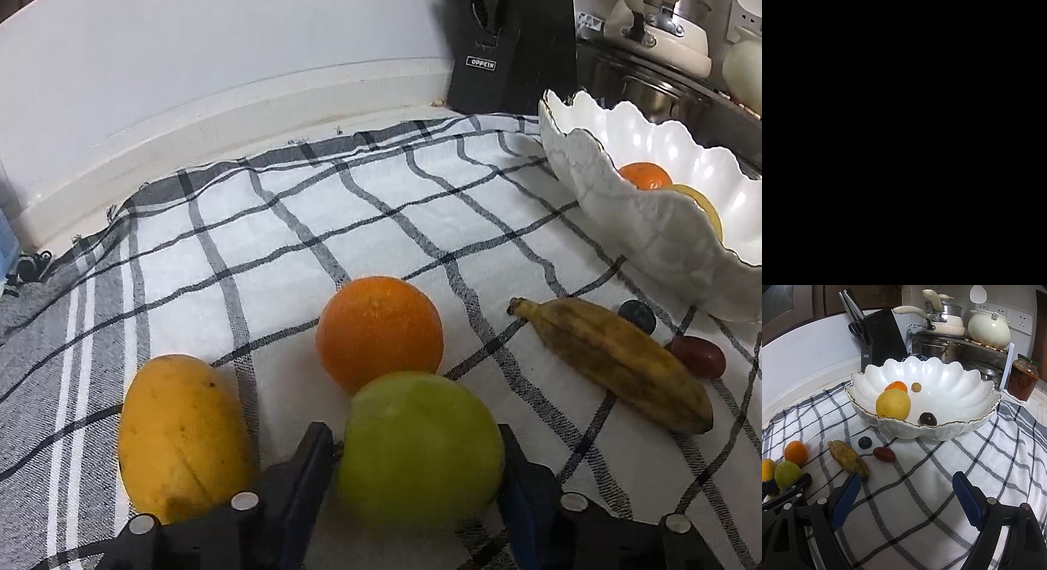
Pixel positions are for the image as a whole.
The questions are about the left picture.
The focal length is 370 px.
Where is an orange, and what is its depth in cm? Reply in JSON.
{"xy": [380, 329], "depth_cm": 11.8}
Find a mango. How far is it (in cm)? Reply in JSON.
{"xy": [181, 434], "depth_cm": 9.0}
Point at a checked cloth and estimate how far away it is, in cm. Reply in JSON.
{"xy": [270, 230], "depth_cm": 20.6}
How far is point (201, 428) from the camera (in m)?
0.094
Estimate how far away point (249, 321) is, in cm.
16.0
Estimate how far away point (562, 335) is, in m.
0.142
